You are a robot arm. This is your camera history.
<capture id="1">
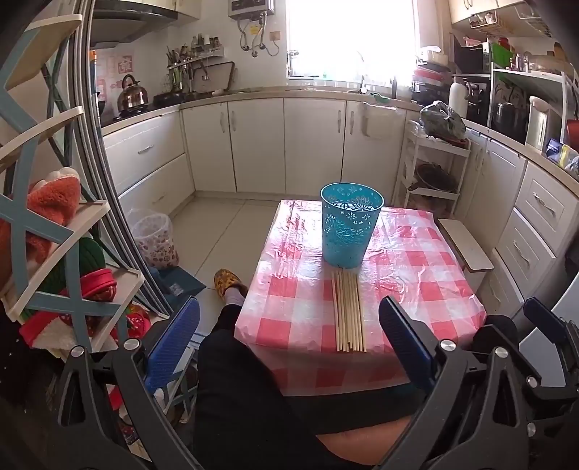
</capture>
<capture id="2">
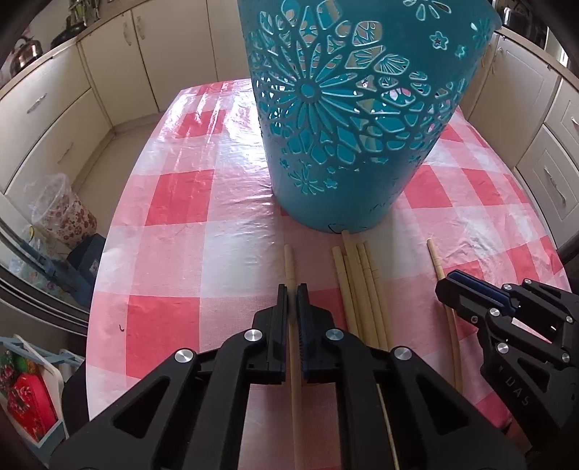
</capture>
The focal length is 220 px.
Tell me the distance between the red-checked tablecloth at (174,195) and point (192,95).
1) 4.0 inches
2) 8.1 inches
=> 2) 8.1 inches
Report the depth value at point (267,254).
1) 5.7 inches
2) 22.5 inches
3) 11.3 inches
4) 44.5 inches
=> 1) 5.7 inches
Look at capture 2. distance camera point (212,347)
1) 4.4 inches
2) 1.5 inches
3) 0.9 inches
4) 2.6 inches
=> 1) 4.4 inches
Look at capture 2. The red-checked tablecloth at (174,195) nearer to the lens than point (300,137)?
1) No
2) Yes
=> 1) No
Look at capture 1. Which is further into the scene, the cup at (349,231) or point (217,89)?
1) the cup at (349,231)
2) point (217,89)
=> 2) point (217,89)
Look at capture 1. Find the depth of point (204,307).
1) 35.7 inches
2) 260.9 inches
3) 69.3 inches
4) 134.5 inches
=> 1) 35.7 inches
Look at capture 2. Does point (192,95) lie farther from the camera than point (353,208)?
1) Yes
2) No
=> 1) Yes
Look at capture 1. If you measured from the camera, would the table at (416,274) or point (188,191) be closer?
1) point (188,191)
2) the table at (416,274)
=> 2) the table at (416,274)
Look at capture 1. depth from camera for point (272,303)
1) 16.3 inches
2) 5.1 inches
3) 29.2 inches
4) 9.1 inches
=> 1) 16.3 inches
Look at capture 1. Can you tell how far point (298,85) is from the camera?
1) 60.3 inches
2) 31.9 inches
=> 1) 60.3 inches
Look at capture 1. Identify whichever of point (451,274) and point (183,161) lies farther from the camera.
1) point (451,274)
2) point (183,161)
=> 2) point (183,161)
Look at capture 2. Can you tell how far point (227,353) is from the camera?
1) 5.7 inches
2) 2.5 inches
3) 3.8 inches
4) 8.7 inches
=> 2) 2.5 inches
